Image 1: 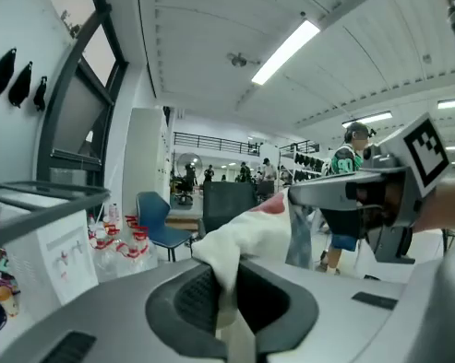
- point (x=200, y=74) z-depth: 215 cm
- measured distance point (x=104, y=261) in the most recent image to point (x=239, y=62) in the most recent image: 239 cm
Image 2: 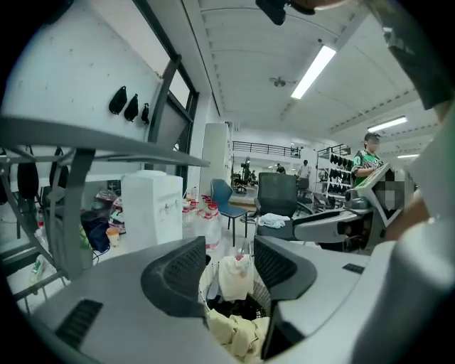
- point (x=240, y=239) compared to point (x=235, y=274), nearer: point (x=235, y=274)
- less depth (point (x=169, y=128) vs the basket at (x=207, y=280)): the basket at (x=207, y=280)
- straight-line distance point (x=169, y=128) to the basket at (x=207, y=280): 176 cm
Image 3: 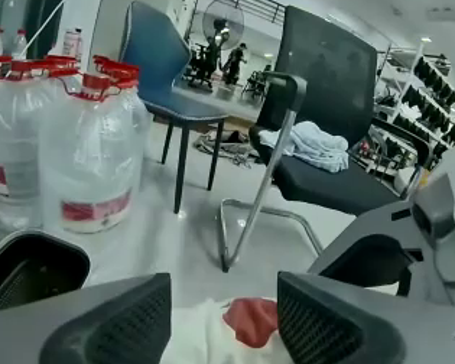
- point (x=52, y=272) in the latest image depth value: 37 cm
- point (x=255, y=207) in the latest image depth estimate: 58 cm
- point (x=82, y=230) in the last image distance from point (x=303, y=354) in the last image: 55 cm
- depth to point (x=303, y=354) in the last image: 7 cm
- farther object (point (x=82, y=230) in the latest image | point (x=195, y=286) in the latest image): point (x=195, y=286) in the latest image
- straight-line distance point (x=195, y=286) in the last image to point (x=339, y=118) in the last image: 80 cm
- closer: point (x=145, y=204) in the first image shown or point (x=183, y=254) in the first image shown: point (x=145, y=204) in the first image shown
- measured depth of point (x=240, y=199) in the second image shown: 298 cm
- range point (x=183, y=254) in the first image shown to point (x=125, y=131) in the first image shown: 172 cm
